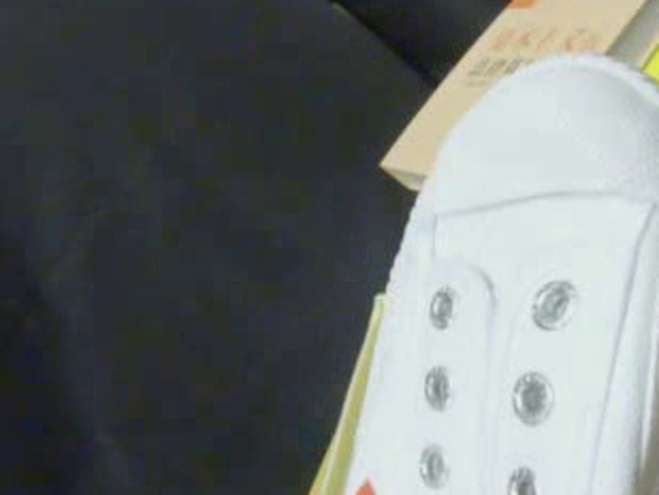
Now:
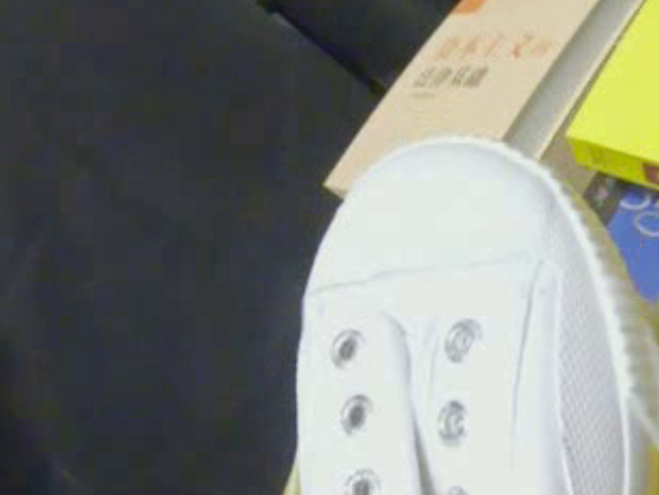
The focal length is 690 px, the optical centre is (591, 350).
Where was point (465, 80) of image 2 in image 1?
[517, 71]
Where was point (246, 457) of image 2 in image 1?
[284, 434]
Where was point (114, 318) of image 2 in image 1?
[164, 293]
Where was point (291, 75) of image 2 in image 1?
[348, 63]
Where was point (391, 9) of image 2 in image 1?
[446, 3]
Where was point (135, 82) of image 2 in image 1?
[196, 65]
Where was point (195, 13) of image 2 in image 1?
[256, 2]
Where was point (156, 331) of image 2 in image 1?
[205, 308]
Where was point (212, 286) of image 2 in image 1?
[262, 267]
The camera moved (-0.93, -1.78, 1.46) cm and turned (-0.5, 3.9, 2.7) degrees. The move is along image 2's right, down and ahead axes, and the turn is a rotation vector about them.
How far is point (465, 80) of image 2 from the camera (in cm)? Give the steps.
Match in image 1: (517, 71)
Lens distortion: too large to triangulate
Depth ≈ 47.4 cm
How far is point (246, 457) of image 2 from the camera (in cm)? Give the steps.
Match in image 1: (284, 434)
Lens distortion: too large to triangulate
Depth ≈ 89.3 cm
